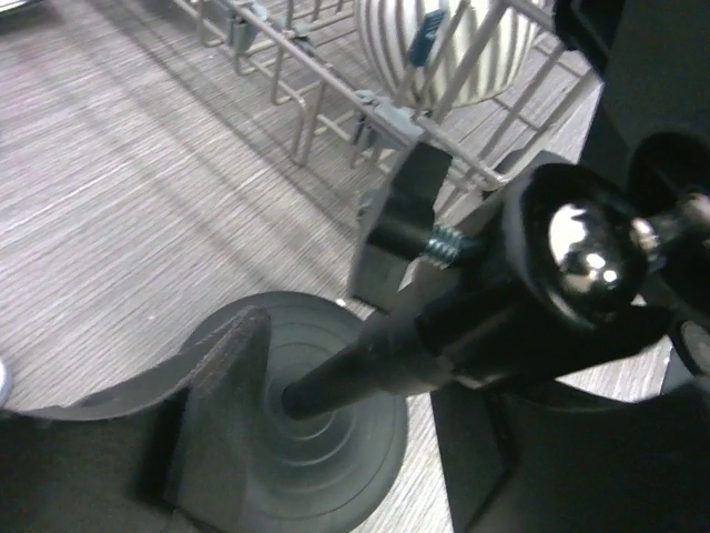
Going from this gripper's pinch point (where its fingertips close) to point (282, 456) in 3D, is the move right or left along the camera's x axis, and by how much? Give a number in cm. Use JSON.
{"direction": "left", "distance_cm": 2.8}

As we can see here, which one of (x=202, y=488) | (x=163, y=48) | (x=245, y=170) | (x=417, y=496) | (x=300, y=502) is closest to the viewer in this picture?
(x=202, y=488)

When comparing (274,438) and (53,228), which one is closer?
(274,438)

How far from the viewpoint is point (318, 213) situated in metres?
0.27

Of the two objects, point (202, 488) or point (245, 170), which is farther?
point (245, 170)

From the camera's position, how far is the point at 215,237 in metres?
0.24

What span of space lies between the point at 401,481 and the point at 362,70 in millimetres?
294

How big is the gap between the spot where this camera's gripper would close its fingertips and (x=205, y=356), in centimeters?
5.8

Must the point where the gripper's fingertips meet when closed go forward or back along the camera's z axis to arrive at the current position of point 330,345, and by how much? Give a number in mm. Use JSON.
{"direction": "forward", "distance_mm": 61}

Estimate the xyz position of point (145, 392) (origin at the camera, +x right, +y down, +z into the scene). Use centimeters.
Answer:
(-3.9, 2.3, 7.9)

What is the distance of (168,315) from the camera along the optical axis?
0.21 meters

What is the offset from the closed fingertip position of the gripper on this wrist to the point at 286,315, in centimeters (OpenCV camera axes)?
(-3.0, 0.5, 6.3)

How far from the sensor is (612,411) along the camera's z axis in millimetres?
42

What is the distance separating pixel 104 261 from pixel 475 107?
0.31 metres

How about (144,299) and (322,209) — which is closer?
(144,299)

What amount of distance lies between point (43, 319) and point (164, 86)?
16.6 centimetres

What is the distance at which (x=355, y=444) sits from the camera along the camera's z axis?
193 mm

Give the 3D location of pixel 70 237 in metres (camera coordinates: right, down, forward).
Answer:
(-0.141, -0.016, 0.213)

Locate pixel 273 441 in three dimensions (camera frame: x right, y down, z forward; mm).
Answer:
(-35, 73, 183)

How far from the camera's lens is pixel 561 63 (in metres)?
0.45

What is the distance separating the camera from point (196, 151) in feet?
0.86

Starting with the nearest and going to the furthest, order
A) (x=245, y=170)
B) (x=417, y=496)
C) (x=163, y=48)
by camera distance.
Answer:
(x=417, y=496) < (x=245, y=170) < (x=163, y=48)

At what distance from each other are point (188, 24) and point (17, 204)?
184 mm

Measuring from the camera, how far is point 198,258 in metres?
0.23

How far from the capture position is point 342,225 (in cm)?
26.8

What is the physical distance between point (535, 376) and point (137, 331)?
18.8cm

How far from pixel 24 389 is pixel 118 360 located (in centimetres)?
3.5
